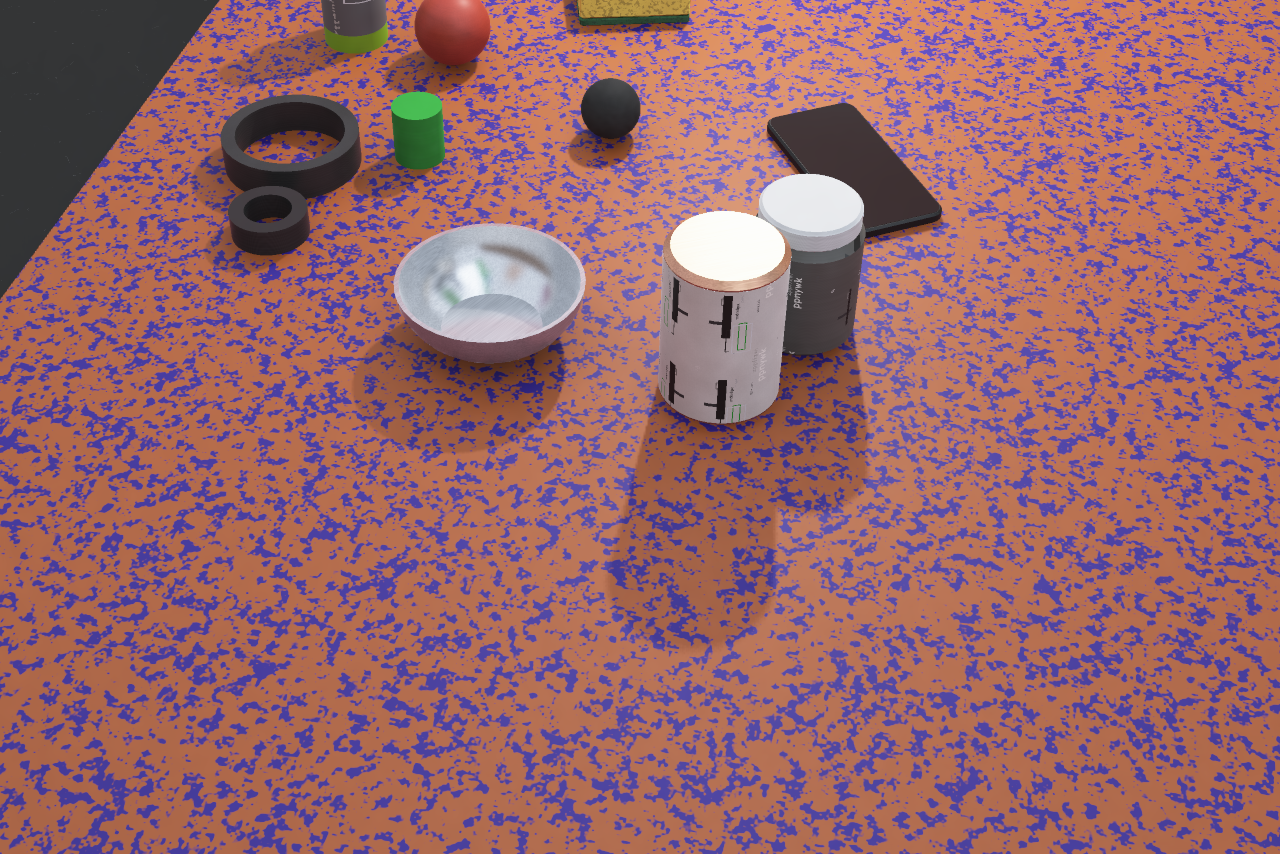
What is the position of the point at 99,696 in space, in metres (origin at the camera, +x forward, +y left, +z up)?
(0.950, 0.278, -0.139)

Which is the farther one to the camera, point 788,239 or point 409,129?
point 409,129

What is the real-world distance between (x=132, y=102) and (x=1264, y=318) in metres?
2.21

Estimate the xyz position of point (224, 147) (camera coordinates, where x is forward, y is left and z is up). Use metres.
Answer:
(1.271, 0.286, 0.192)

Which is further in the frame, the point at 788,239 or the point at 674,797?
the point at 788,239

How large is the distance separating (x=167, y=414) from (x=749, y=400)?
349 millimetres

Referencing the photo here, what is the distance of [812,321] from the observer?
3.717 feet

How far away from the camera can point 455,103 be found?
1.36 m

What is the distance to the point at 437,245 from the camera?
117.7cm

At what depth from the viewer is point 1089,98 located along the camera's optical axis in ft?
4.54

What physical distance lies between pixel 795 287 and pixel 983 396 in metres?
0.14

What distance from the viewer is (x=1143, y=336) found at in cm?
118.0

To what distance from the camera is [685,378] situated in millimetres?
1090

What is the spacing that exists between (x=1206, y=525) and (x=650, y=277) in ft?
1.27

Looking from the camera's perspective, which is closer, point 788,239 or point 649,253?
point 788,239

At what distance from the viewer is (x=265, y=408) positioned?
1113 mm

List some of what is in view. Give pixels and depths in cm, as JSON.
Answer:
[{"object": "cylinder", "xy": [418, 130], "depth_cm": 127.6}, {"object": "ball", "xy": [610, 108], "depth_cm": 130.0}]

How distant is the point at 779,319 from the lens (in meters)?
1.07
